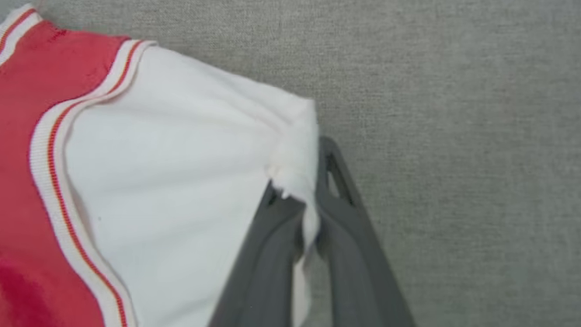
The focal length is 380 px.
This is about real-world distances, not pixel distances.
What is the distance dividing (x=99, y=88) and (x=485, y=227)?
18.0 centimetres

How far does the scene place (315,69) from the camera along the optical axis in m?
0.175

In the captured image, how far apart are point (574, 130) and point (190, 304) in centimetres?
17.2

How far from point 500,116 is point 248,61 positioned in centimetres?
11.8

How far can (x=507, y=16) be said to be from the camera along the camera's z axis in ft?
0.545

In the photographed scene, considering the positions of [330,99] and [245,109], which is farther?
[330,99]

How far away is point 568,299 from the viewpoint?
0.147 metres

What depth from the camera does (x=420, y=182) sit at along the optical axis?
0.161 m

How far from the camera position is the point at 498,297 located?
0.151 m

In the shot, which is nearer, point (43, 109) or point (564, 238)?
point (564, 238)

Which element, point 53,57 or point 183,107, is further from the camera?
point 53,57

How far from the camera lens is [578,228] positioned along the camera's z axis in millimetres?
149

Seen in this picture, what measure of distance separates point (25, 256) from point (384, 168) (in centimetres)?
16.5

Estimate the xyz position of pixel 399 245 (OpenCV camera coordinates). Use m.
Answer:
(0.045, 0.034, 0.159)

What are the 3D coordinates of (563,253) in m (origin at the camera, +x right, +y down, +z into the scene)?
(0.109, 0.036, 0.149)

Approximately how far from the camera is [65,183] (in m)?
0.169

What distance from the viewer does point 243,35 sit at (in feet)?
0.606

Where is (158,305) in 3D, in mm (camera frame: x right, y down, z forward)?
(-52, 56, 157)

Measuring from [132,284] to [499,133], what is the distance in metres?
0.166

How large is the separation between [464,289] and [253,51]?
0.460 ft

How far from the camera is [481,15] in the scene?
0.551 ft
